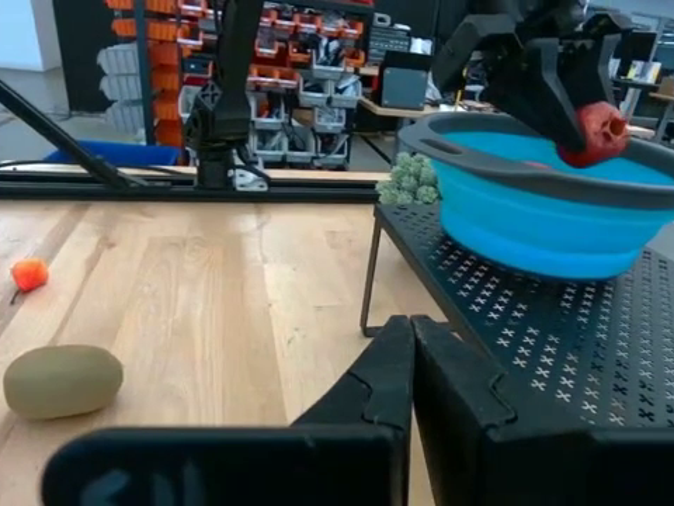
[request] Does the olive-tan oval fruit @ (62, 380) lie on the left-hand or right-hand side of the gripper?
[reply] left
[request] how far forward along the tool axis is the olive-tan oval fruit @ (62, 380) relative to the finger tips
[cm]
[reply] about 16 centimeters
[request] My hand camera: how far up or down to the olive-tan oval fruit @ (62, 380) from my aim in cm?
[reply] down by 13 centimeters
